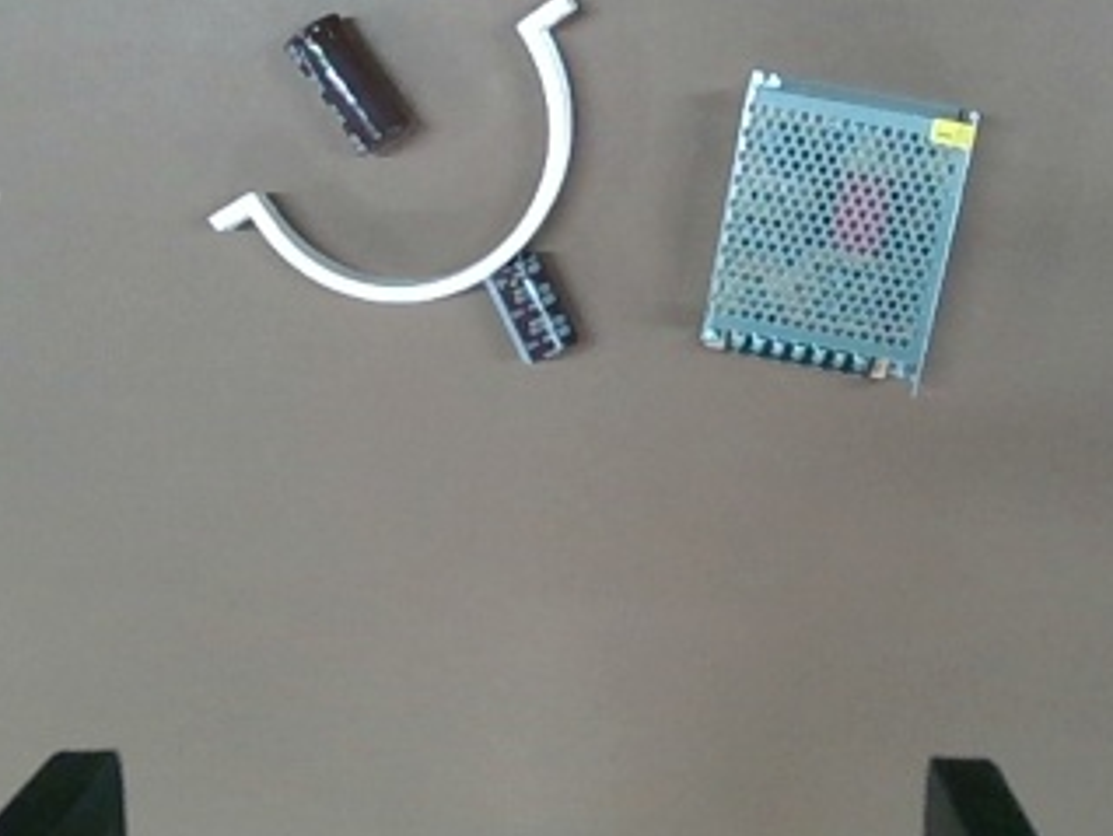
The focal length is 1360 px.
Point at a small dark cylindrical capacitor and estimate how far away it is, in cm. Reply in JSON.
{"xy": [330, 50], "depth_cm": 61.5}
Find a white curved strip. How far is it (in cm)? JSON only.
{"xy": [253, 215], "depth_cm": 63.6}
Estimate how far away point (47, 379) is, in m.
0.683
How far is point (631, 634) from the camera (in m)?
0.685
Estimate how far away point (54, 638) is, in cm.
71.1
